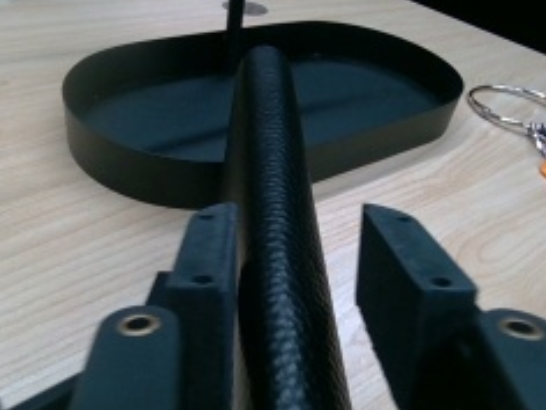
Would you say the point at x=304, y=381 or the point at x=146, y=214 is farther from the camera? The point at x=146, y=214 is deeper.
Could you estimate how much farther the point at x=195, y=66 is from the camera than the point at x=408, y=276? The point at x=195, y=66 is 0.297 m farther back.
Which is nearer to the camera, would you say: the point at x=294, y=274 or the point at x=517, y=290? The point at x=294, y=274 is in front.
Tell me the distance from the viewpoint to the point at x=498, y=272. 0.260 m.
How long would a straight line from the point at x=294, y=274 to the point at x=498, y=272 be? roughly 0.189 m
